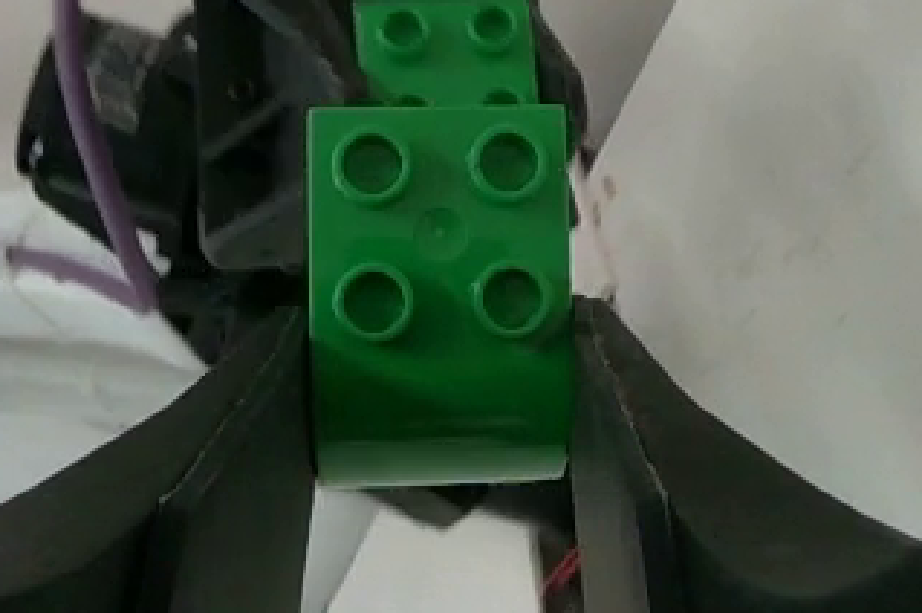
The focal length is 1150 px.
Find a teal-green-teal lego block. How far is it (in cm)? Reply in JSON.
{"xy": [440, 267], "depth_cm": 13.8}
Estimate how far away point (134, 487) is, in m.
0.086
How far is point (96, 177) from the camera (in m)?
0.337
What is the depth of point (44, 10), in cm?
73.9
